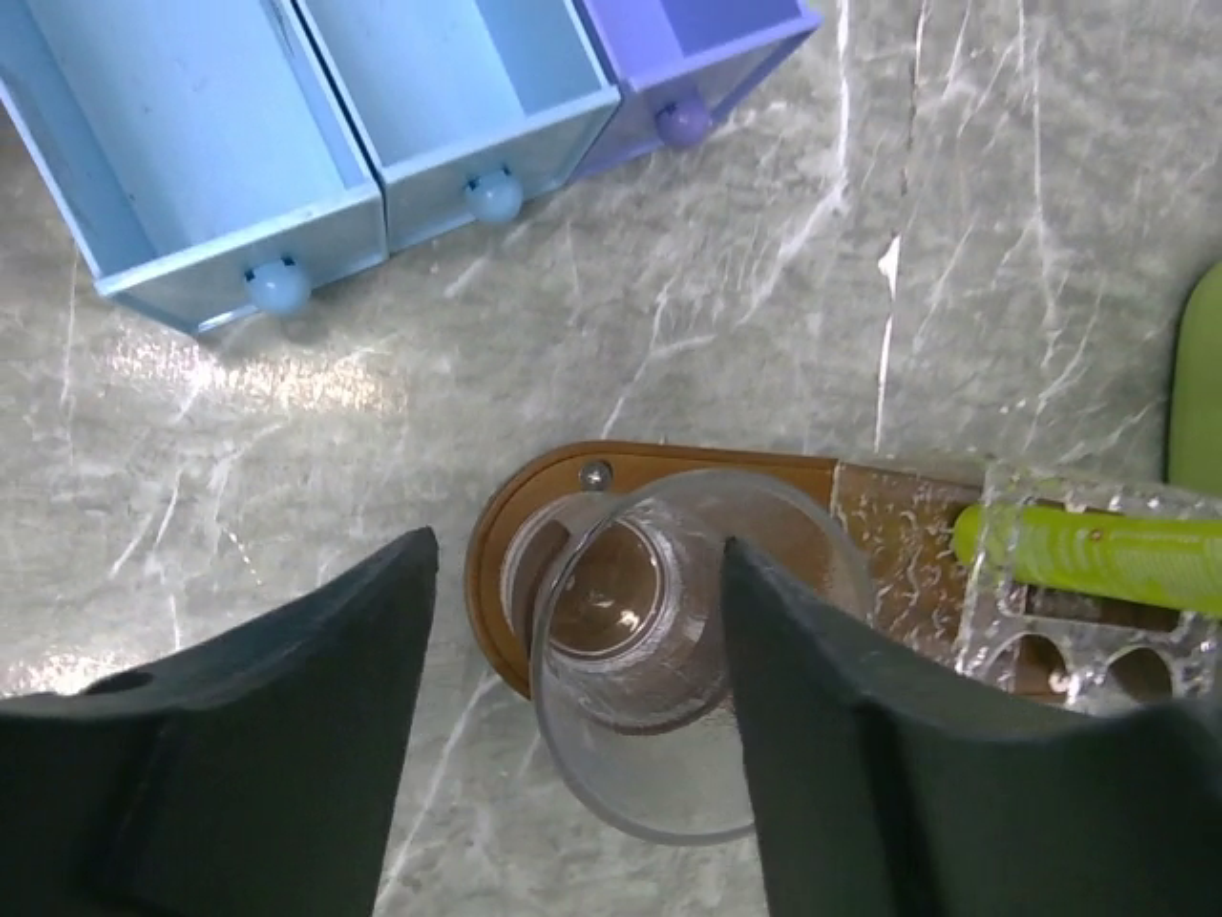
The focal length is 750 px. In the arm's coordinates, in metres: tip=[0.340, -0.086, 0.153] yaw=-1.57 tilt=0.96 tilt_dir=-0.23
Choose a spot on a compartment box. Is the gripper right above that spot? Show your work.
Compartment box: pixel (478, 100)
Going straight down, the gripper lands at: (491, 527)
Gap right in the image ≈ -0.007 m
Gap up in the image ≈ 0.158 m
Image right, in the arm's axes = (cos(yaw), sin(yaw)) = (cos(-1.57), sin(-1.57)) = (0.001, -1.000)
Image up, in the arm's axes = (-sin(yaw), cos(yaw)) = (1.000, 0.001)
Move = gap right · image right + gap up · image up = -0.007 · (0.001, -1.000) + 0.158 · (1.000, 0.001) = (0.158, 0.007) m
Target = tip + move = (0.340, -0.086) + (0.158, 0.007) = (0.498, -0.079) m
Length of the move = √(0.158² + 0.007²) = 0.158 m
Lined up (within 0.02 m)? 0.158 ≥ 0.02, so no
